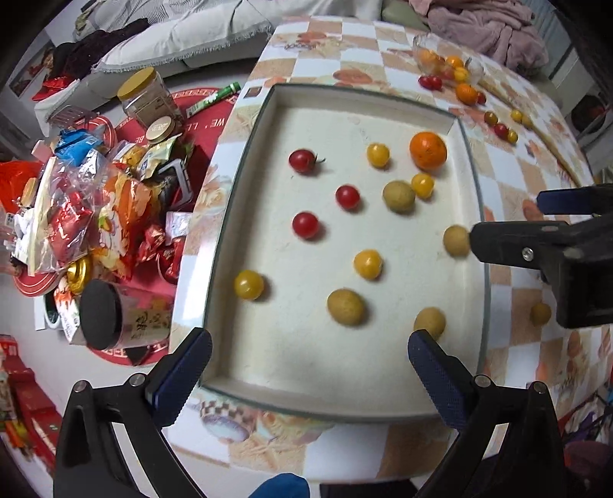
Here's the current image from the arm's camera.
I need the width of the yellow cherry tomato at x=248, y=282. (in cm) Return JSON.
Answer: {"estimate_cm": 2.2}
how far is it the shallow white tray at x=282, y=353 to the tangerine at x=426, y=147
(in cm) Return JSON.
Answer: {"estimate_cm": 21.6}
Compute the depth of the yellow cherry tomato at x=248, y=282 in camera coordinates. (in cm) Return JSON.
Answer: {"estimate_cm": 16.6}
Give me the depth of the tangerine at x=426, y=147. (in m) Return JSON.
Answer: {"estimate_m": 0.177}
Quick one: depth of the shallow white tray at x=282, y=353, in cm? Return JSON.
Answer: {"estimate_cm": 17.2}
